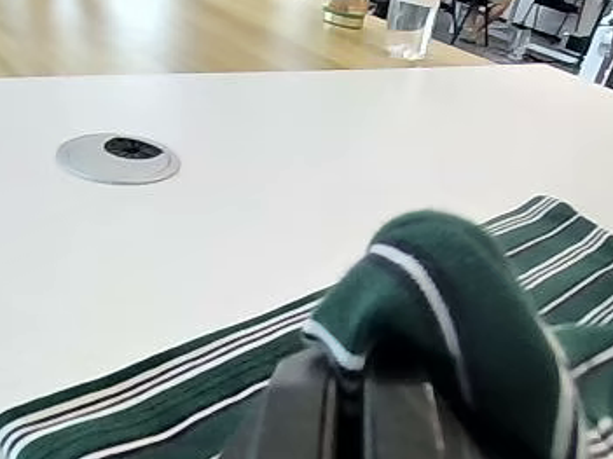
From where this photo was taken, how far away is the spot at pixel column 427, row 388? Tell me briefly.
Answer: Somewhere near 70mm.
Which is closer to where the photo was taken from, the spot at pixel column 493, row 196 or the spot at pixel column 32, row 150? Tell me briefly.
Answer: The spot at pixel column 32, row 150.
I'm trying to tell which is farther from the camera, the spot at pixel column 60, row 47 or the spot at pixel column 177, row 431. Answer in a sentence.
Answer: The spot at pixel column 60, row 47 is further away.
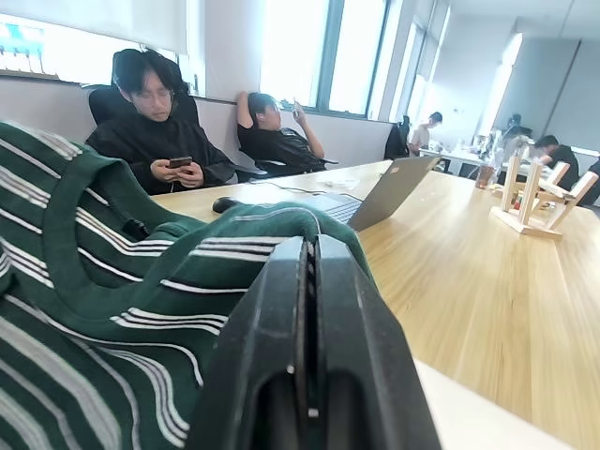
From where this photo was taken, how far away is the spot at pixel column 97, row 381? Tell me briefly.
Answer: Somewhere near 157mm.
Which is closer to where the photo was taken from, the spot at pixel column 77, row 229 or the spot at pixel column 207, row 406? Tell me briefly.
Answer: The spot at pixel column 207, row 406.
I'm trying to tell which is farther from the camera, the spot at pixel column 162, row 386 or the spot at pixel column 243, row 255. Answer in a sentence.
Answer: The spot at pixel column 162, row 386 is further away.
